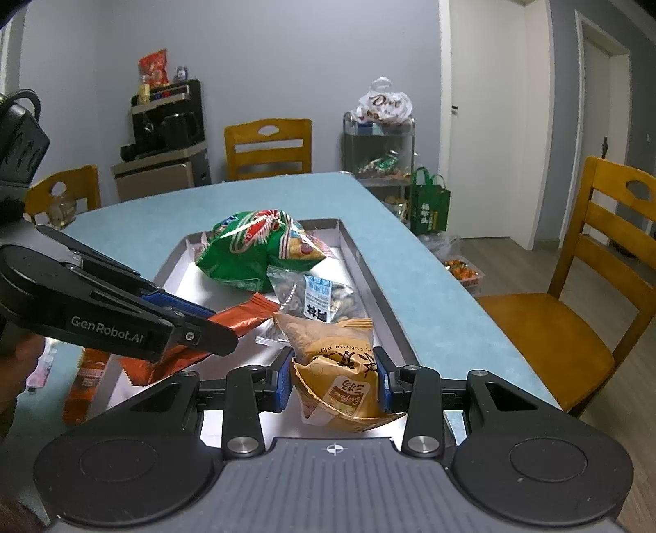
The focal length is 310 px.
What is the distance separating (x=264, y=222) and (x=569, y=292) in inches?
79.77

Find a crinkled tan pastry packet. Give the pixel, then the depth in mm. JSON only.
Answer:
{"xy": [340, 369], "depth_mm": 114}

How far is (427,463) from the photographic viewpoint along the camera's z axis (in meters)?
0.05

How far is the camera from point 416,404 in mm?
75

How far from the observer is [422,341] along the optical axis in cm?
22.4

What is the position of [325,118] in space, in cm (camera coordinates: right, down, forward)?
(-5.0, -85.8, 143.7)

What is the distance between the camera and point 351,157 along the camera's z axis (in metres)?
1.47

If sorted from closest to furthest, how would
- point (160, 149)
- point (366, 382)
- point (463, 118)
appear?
point (366, 382)
point (160, 149)
point (463, 118)

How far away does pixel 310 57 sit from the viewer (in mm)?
1247

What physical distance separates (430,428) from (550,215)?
8.386ft

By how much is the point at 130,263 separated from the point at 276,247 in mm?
262

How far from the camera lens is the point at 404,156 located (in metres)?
1.47

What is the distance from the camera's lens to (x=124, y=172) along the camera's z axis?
1088mm

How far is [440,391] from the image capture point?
8.1cm

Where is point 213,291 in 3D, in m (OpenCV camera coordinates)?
(-0.121, 0.009, 0.287)

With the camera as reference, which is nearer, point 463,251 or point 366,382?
point 366,382

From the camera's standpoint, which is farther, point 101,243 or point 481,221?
point 481,221

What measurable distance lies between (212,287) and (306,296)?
13.1cm
